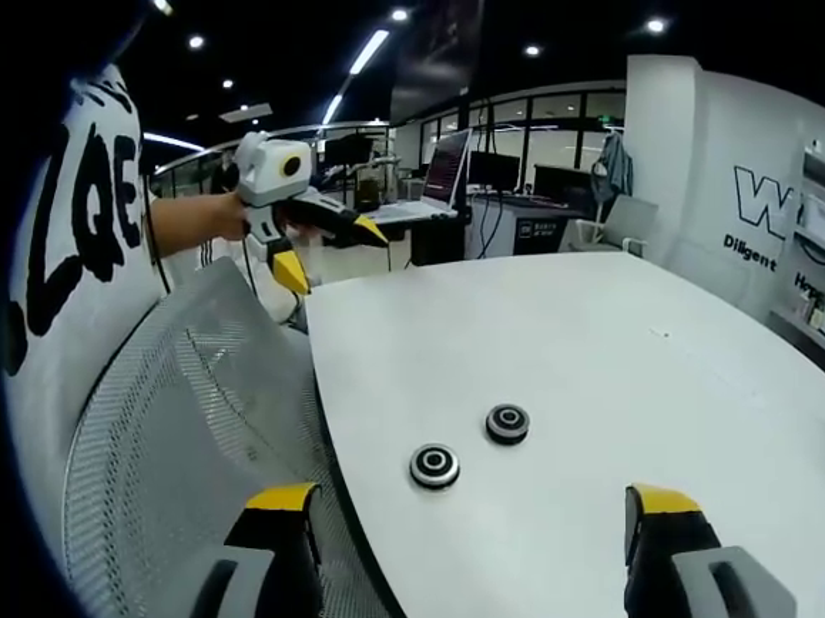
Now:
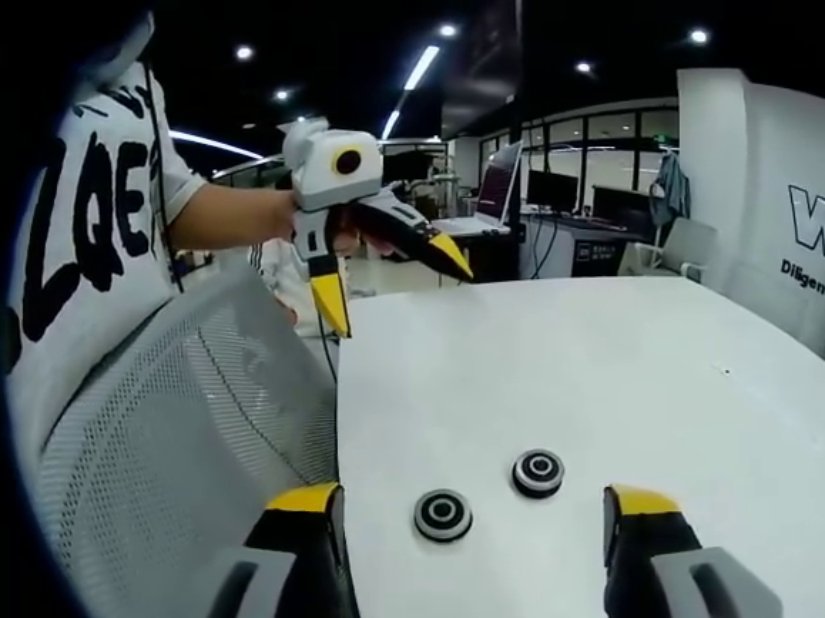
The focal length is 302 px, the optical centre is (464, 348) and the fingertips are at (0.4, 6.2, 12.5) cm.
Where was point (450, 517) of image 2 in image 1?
[442, 465]
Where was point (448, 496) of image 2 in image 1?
[437, 448]
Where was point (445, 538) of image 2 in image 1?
[439, 484]
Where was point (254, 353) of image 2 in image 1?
[243, 344]
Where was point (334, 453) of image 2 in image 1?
[321, 429]
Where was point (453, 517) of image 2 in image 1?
[444, 465]
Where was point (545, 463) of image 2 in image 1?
[512, 414]
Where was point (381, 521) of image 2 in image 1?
[381, 475]
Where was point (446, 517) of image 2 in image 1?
[439, 466]
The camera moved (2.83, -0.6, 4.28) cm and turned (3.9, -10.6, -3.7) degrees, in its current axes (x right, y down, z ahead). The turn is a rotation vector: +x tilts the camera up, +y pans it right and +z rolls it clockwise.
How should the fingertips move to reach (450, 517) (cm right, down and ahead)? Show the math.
Match in image 1: (442, 465)
Lens distortion: noticeable, but triangulation still works here
Corrected for the turn = (442, 465) rotated by (-3.9, 10.6, 3.7) degrees = (490, 490)
Parallax in x = 490 - 450 = 40 px
Pixels from centre = 490 - 464 = 26 px
Depth = (focal length × move right - pixels from centre × move ahead) / parallax = (302 × 2.83 - 26 × 4.28) / 40 = (854.66 - 111.28) / 40 = 743.38 / 40 = 18.6 cm
Right of the camera ≈ -0.9 cm
Down from the camera ≈ 11.7 cm
From the fingertips = (right, down, depth) - fingertips = (-0.9, 11.7, 18.6) - (0.4, 6.2, 12.5) = (-1.3, 5.5, 6.1) cm
Between the fingers? no
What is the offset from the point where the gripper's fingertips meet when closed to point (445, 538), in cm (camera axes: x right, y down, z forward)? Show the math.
Match in image 1: (439, 484)
Lens distortion: noticeable, but triangulation still works here
Corrected for the turn = (439, 484) rotated by (-3.9, 10.6, 3.7) degrees = (485, 509)
Parallax in x = 485 - 445 = 40 px
Pixels from centre = 485 - 464 = 21 px
Depth = (focal length × move right - pixels from centre × move ahead) / parallax = (302 × 2.83 - 21 × 4.28) / 40 = (854.66 - 89.88) / 40 = 764.78 / 40 = 19.1 cm
Right of the camera ≈ -1.4 cm
Down from the camera ≈ 14.1 cm
From the fingertips = (right, down, depth) - fingertips = (-1.4, 14.1, 19.1) - (0.4, 6.2, 12.5) = (-1.8, 7.9, 6.6) cm
Between the fingers? no
